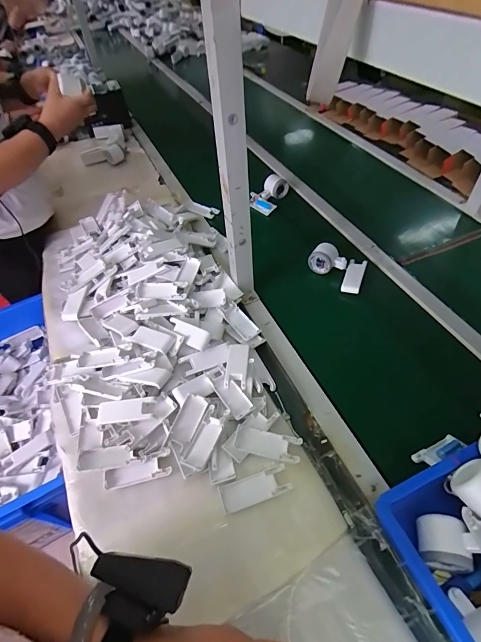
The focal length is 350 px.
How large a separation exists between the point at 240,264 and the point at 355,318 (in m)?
0.32

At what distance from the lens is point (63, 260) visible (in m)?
0.89

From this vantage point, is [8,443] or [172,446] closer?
[172,446]

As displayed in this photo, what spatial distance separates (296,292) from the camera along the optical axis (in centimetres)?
88.7

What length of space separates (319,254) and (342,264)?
2.22 inches

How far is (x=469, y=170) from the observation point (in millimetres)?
1042

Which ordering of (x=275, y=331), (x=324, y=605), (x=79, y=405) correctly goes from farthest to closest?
(x=275, y=331)
(x=79, y=405)
(x=324, y=605)

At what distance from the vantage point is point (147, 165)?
3.980 feet

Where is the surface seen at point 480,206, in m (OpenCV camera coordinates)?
(0.632, -0.302, 0.934)

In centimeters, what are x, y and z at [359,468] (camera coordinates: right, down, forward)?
(18.5, 22.9, 54.8)

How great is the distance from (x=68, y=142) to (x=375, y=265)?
128.6cm

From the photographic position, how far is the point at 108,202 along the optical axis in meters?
0.95

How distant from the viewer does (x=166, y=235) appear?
0.86 meters

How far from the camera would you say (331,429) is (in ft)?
1.94

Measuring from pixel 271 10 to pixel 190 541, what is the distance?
2.666 ft

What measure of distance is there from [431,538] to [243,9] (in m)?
0.77

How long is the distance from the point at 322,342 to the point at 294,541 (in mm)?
500

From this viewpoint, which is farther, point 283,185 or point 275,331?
point 283,185

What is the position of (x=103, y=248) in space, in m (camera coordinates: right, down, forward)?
(-0.329, -0.174, 0.851)

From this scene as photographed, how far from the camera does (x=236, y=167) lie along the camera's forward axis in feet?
1.95

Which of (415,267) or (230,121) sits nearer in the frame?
(230,121)

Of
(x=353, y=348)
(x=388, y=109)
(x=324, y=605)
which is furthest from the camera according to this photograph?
(x=388, y=109)

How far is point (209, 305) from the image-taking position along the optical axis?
2.445ft
